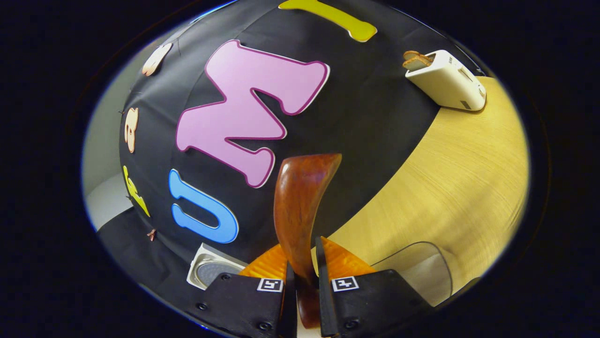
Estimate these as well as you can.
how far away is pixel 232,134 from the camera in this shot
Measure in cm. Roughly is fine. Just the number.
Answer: 31
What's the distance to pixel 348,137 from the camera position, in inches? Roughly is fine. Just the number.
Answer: 14
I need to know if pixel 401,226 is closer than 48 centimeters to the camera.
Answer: yes
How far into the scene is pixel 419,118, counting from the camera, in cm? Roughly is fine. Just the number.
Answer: 32
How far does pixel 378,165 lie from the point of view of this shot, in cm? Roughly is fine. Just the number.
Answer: 39
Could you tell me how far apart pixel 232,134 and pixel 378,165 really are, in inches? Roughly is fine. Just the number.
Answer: 16
